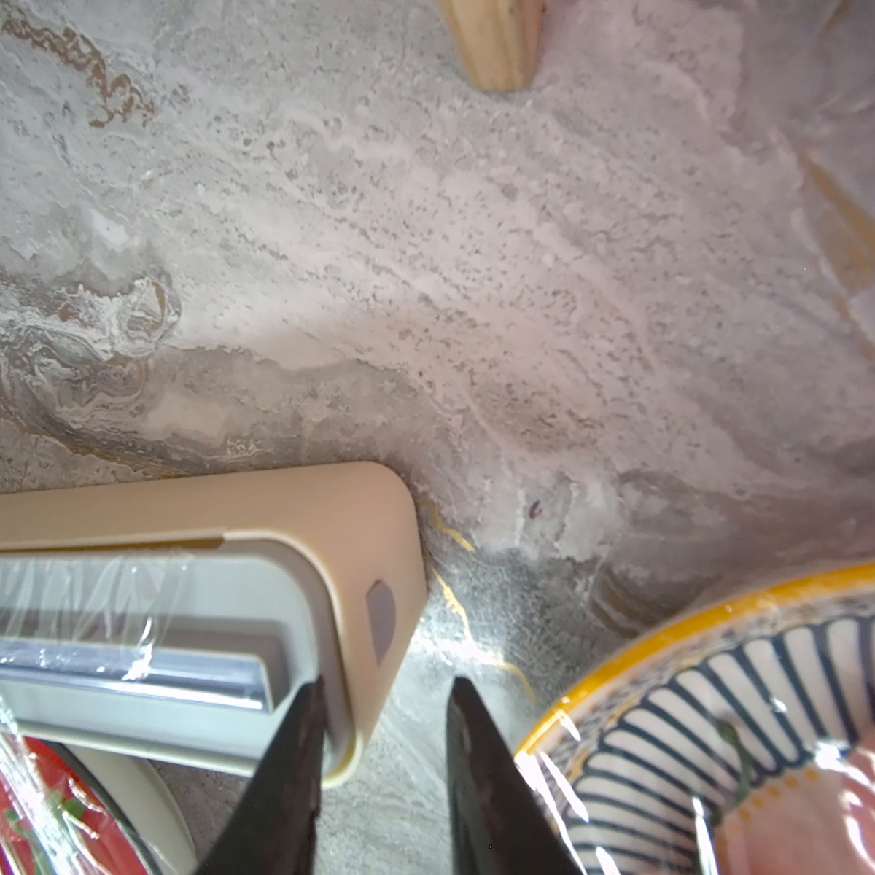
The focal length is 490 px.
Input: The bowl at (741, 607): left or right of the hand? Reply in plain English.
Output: The bowl at (741, 607) lies to the gripper's right.
